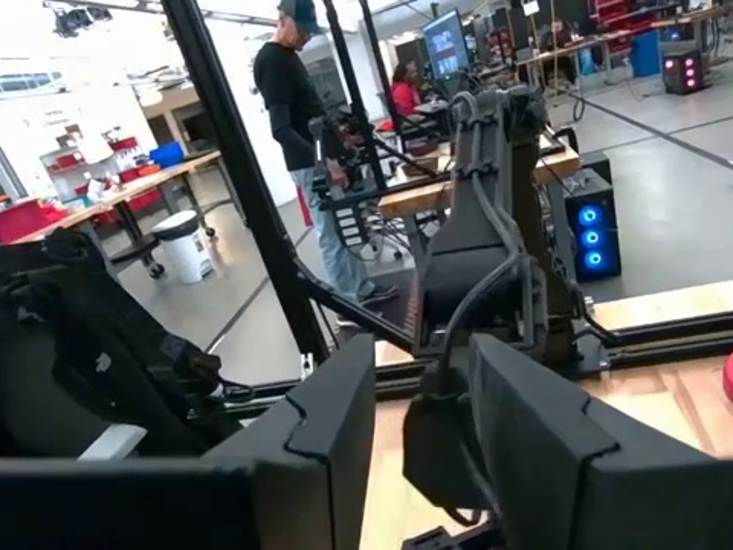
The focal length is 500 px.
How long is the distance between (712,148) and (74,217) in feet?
15.891

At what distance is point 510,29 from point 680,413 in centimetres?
541.9

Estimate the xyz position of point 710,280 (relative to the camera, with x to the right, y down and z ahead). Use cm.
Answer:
(160.7, 2.5, 224.9)

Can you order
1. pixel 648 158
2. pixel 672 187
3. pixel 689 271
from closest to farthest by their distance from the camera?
1. pixel 689 271
2. pixel 672 187
3. pixel 648 158

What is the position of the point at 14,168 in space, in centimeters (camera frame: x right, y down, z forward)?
(-316.0, -95.5, 450.8)

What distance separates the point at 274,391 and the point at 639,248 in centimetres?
255.4

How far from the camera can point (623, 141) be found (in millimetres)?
4806

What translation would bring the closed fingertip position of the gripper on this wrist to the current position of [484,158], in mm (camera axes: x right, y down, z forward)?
(80, -110, 281)

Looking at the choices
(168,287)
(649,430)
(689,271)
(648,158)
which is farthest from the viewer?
(168,287)

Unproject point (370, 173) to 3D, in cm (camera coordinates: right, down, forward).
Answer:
(1.9, -45.2, 220.5)

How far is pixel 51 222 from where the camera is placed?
3372 millimetres

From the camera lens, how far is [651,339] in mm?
699

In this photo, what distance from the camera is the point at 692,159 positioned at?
376.3 cm

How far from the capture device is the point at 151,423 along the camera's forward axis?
1025 millimetres

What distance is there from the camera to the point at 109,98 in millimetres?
5133

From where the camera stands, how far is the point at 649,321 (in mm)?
748

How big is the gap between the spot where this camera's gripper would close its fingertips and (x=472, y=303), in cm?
20.3

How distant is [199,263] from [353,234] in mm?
2701

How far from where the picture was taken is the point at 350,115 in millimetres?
2149

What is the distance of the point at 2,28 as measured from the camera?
4513mm

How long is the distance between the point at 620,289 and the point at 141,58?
5150 mm

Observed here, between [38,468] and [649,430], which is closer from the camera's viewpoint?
[38,468]

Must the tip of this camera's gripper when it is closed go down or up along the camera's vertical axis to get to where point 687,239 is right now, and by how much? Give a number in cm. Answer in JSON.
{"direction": "up", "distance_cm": 21.7}

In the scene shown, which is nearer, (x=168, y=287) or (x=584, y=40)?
(x=168, y=287)

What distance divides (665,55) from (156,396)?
6582 mm

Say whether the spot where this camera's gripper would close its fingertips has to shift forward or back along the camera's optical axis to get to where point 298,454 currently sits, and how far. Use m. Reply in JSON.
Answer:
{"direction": "back", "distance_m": 0.050}

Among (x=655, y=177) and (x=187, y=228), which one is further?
(x=187, y=228)
